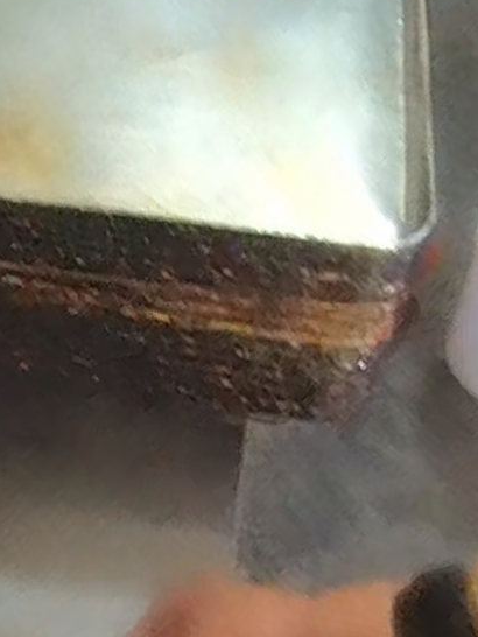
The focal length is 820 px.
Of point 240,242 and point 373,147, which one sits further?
point 373,147

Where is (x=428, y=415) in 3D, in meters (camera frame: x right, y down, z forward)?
(0.363, 0.186, 1.605)

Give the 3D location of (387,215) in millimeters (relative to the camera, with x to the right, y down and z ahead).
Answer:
(97, -68, 541)

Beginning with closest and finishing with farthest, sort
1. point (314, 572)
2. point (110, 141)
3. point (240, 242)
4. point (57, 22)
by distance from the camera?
point (240, 242)
point (110, 141)
point (57, 22)
point (314, 572)

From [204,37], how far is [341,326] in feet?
0.90

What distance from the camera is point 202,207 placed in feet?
1.74

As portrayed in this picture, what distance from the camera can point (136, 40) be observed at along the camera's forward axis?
2.098 feet

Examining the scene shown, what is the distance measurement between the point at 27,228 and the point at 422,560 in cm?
120.2

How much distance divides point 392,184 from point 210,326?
154 mm

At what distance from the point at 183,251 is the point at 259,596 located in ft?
0.66

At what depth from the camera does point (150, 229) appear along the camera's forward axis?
485 mm

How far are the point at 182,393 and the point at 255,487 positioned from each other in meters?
0.83

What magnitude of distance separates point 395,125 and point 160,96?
173mm

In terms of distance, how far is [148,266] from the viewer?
0.51 meters

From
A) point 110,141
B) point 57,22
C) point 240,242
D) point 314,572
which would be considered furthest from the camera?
point 314,572

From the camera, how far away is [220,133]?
575 millimetres

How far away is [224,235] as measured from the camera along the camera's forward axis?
0.48 metres

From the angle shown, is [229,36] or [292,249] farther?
[229,36]

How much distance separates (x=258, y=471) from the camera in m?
1.42

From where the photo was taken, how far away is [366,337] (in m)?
0.55

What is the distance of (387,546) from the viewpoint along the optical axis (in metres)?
1.47

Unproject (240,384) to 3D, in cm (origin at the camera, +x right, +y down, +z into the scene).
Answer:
(0.1, 4.7, 59.4)

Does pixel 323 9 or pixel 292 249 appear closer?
pixel 292 249
